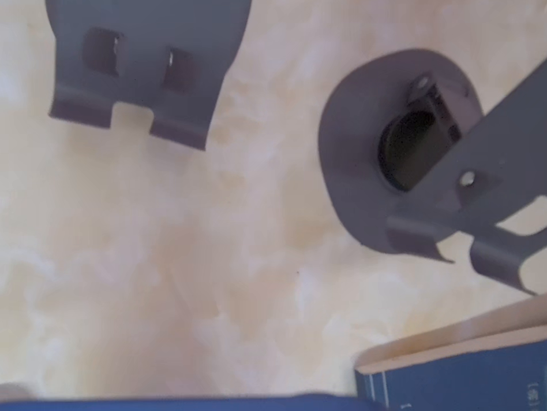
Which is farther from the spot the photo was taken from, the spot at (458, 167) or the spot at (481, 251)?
The spot at (481, 251).
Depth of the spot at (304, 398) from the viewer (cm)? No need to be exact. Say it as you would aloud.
Five centimetres.
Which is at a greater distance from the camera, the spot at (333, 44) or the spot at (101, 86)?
The spot at (333, 44).
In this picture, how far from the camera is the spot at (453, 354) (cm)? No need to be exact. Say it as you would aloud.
Nineteen centimetres.
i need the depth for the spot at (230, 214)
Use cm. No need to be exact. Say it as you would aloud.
Seventeen centimetres.
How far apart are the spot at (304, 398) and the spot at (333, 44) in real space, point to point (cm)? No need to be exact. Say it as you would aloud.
Seventeen centimetres.
